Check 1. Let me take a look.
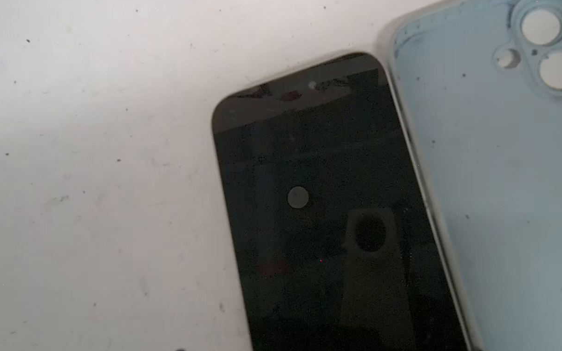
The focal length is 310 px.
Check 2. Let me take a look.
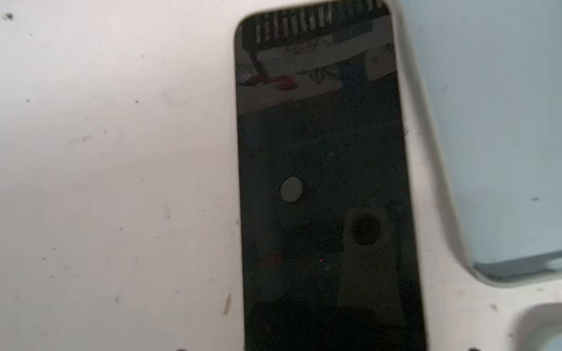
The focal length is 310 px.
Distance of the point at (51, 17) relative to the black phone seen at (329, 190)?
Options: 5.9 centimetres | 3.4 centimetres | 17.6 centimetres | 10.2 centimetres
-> 17.6 centimetres
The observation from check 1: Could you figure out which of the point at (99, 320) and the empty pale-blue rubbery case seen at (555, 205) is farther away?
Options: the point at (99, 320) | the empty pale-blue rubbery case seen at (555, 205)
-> the point at (99, 320)
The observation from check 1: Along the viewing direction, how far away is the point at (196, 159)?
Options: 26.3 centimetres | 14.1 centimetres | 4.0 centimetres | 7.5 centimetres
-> 14.1 centimetres
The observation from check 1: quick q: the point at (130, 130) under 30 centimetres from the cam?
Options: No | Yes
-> Yes
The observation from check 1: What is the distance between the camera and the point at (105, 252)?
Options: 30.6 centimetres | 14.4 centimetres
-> 14.4 centimetres
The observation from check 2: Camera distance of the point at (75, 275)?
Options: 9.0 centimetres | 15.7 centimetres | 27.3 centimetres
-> 15.7 centimetres
